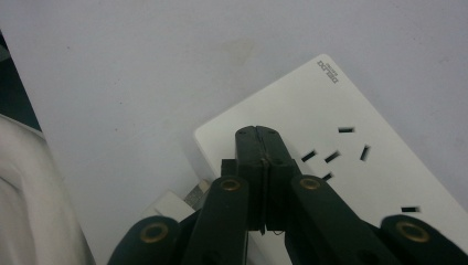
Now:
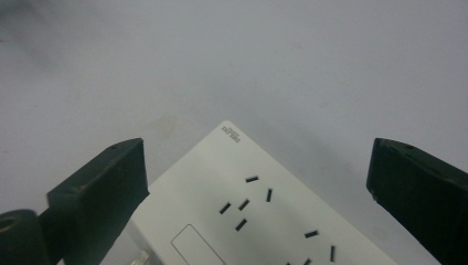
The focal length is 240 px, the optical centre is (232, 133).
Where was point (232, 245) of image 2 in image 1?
hidden
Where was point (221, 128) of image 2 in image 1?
[316, 62]
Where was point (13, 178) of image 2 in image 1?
[77, 77]
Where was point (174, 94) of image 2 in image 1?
[256, 13]
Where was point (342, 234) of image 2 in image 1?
[448, 217]
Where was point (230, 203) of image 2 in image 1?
[315, 152]
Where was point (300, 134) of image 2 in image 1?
[403, 89]
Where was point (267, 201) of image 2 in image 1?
[360, 159]
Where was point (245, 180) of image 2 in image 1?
[338, 130]
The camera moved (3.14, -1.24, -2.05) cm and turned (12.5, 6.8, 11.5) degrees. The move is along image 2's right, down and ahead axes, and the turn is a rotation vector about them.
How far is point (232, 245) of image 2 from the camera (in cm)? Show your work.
Same point in image 1: hidden, so can't triangulate
Depth by eye ≈ 12.6 cm
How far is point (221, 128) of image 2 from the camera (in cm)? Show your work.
Same point in image 1: (316, 62)
Lens distortion: small
Corrected for the turn = (316, 62) rotated by (-12.5, -6.8, -11.5) degrees = (273, 106)
Parallax in x = 273 − 221 = 52 px
Pixels from centre = 273 − 232 = 41 px
Depth = (focal length × move right − pixels from centre × move ahead) ÷ parallax = (240 × 3.14 − 41 × (-2.05)) ÷ 52 = (753.6 − (-84.05)) ÷ 52 = 837.65 ÷ 52 = 16.1 cm
